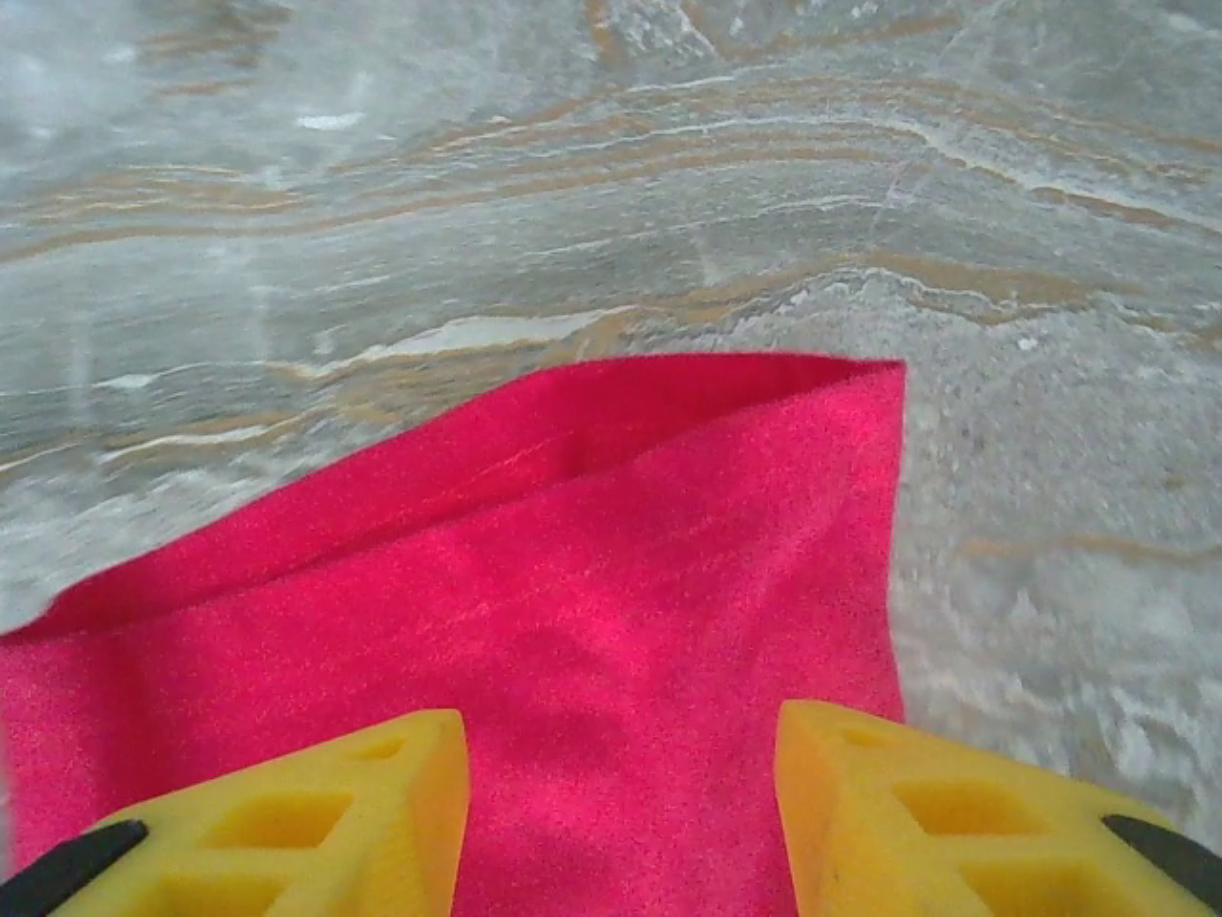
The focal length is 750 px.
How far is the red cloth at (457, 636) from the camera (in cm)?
15.0
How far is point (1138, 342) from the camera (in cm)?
15.7
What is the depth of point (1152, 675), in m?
0.151
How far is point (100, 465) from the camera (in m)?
0.156
